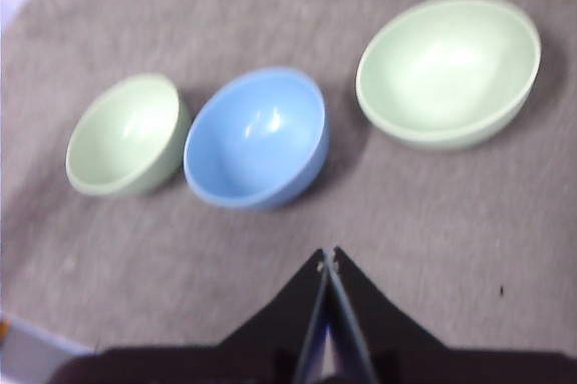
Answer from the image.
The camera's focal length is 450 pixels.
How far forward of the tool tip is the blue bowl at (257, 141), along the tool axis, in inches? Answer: 12
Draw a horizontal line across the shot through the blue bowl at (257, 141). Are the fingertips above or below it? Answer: below
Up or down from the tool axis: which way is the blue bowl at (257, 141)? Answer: down
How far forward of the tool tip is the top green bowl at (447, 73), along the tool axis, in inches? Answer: 11
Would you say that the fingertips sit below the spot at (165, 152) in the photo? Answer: yes
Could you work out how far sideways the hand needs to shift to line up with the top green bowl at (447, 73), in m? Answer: right 0.11
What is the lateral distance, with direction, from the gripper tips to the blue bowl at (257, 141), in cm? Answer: left 7
